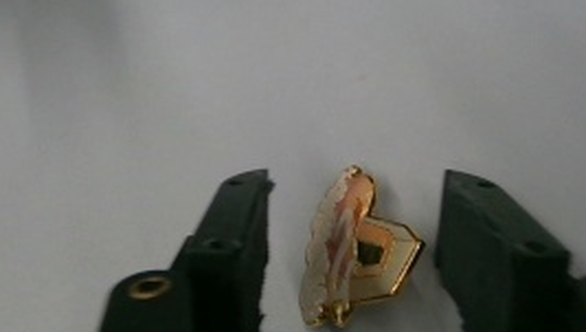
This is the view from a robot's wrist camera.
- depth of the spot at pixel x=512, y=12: 12.8 cm.
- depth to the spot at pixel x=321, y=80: 14.0 cm.
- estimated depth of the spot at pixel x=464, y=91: 12.4 cm.
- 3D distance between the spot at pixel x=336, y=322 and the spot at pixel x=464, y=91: 6.7 cm.
